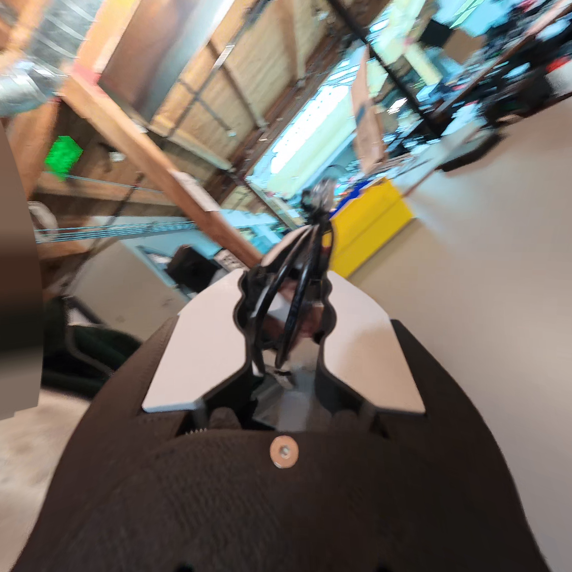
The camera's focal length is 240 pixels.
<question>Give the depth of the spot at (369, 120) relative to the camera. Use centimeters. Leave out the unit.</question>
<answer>105.0</answer>
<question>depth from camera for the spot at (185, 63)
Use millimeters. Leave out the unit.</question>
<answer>1856</answer>
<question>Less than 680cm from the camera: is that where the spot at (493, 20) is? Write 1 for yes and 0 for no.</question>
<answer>1</answer>
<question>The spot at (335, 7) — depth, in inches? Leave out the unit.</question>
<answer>48.0</answer>
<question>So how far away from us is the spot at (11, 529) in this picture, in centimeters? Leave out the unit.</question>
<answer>18.8</answer>
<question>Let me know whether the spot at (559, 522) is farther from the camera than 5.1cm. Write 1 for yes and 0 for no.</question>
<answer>1</answer>
